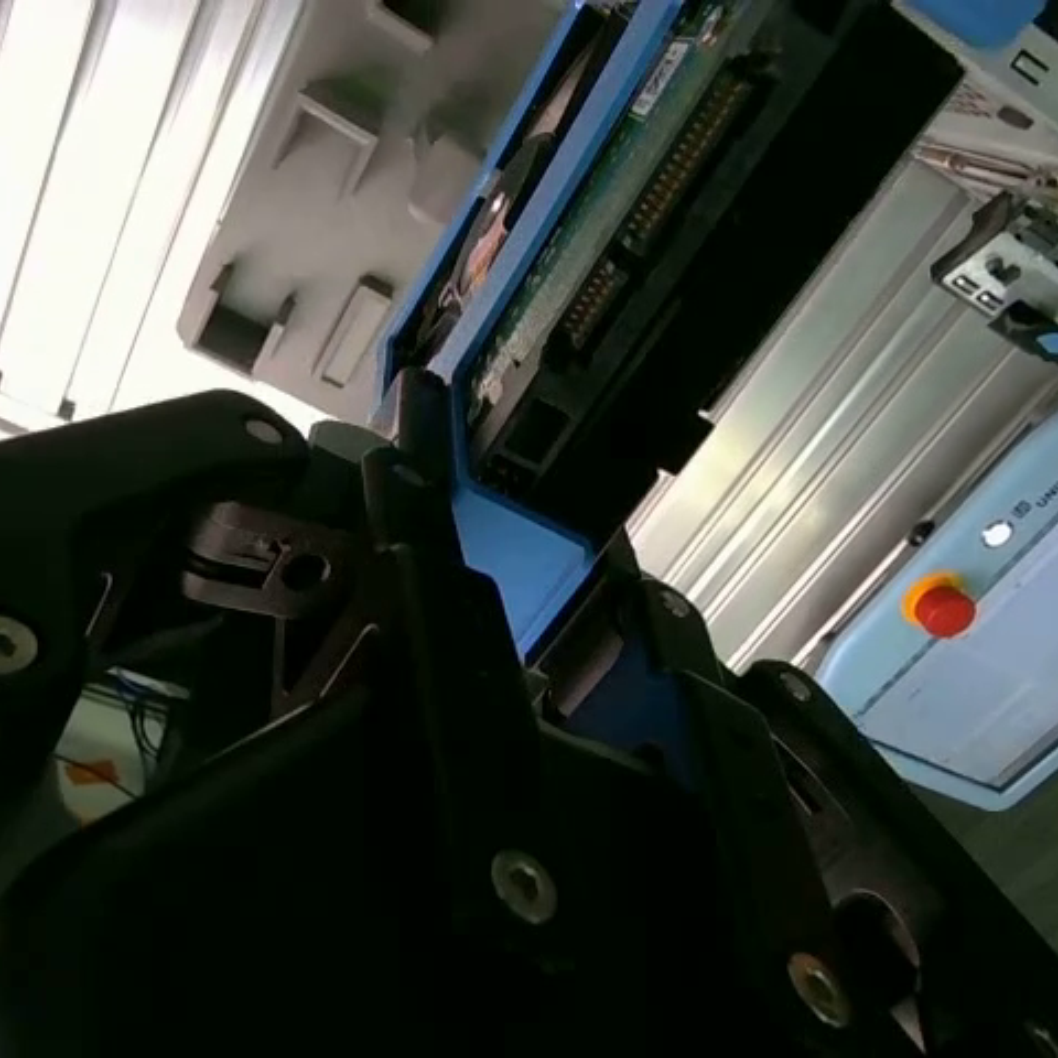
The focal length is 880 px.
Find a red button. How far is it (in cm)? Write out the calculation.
Pixel: (944, 607)
Edges: (916, 585), (963, 631)
Size in pixels = √((963 - 916)² + (631 - 585)²) = 66 px
True size ≈ 3.6 cm
Distance = focal length · true size / size in pixels = 880 · 3.6 / 66 = 48.0 cm
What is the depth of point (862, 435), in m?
0.492
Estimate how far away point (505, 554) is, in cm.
13.3
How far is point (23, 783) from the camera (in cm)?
6.9
